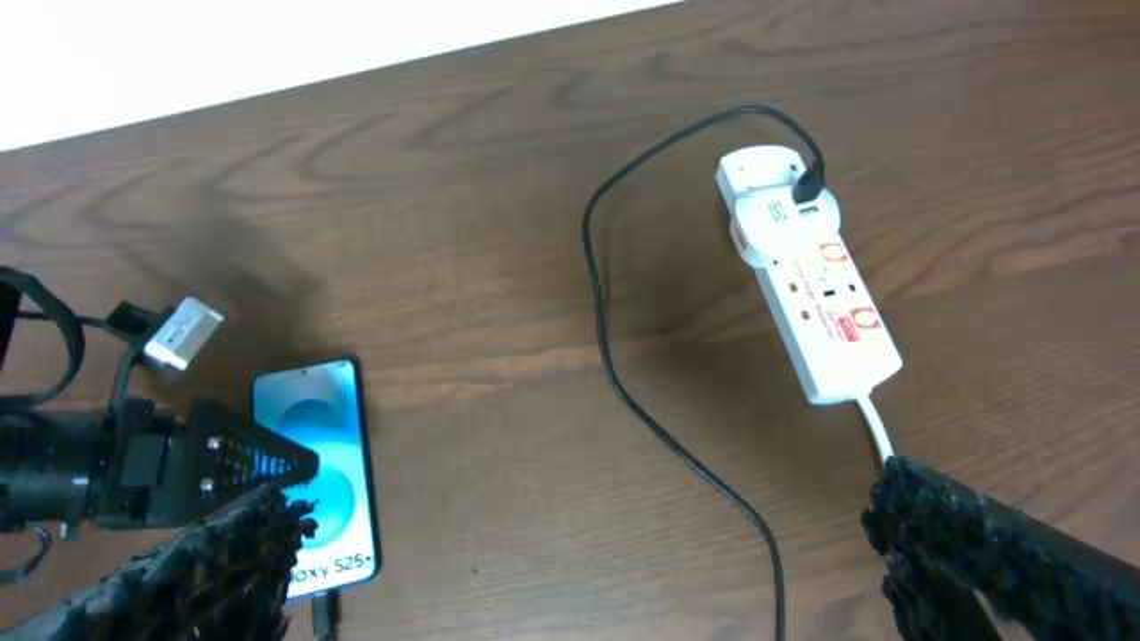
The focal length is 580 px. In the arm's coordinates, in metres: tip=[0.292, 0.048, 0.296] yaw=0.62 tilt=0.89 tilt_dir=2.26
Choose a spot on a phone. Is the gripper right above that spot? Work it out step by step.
Phone: pixel (307, 397)
Spot straight below the gripper: (609, 585)
Gap right in the image ≈ -0.221 m
Gap up in the image ≈ 0.126 m
Image right, in the arm's axes = (cos(yaw), sin(yaw)) = (cos(0.62), sin(0.62)) = (0.814, 0.581)
Image up, in the arm's axes = (-sin(yaw), cos(yaw)) = (-0.581, 0.814)
Move = gap right × image right + gap up × image up = -0.221 × (0.814, 0.581) + 0.126 × (-0.581, 0.814) = (-0.253, -0.026) m
Target = tip + move = (0.292, 0.048) + (-0.253, -0.026) = (0.039, 0.022) m
Length of the move = √((-0.253)² + (-0.026)²) = 0.254 m
Lined up (within 0.02 m)? 0.254 ≥ 0.02, so no
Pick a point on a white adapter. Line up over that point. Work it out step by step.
White adapter: pixel (786, 232)
Spot straight below the gripper: (609, 585)
Gap right in the image ≈ 0.129 m
Gap up in the image ≈ 0.221 m
Image right, in the arm's axes = (cos(yaw), sin(yaw)) = (cos(0.62), sin(0.62)) = (0.814, 0.581)
Image up, in the arm's axes = (-sin(yaw), cos(yaw)) = (-0.581, 0.814)
Move = gap right × image right + gap up × image up = 0.129 × (0.814, 0.581) + 0.221 × (-0.581, 0.814) = (-0.023, 0.255) m
Target = tip + move = (0.292, 0.048) + (-0.023, 0.255) = (0.269, 0.303) m
Length of the move = √((-0.023)² + 0.255²) = 0.256 m
Lined up already (within 0.02 m)? 0.256 ≥ 0.02, so no
